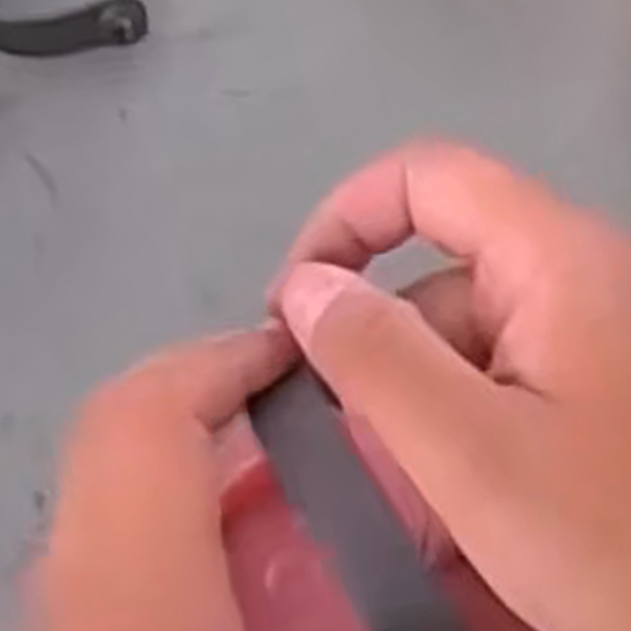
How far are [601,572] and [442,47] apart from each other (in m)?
0.202

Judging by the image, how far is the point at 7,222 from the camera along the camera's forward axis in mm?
394

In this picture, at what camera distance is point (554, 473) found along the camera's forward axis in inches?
9.57

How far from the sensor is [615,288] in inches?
9.96

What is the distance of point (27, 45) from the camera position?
417 mm

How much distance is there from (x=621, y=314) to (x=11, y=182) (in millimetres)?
201

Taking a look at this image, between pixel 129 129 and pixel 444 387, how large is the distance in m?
0.182

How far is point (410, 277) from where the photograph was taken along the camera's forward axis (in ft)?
0.942

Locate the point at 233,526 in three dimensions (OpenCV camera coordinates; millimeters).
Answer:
(-16, 42, 306)

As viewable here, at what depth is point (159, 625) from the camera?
0.860 ft

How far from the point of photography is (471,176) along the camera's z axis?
0.879 ft

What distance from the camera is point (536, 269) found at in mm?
258

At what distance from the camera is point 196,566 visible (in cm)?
26.6

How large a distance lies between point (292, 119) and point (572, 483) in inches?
7.34

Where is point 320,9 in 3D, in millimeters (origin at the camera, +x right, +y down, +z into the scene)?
(2, -85, 420)

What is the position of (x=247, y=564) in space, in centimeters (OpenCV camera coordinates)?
(-1.3, 5.0, 30.5)
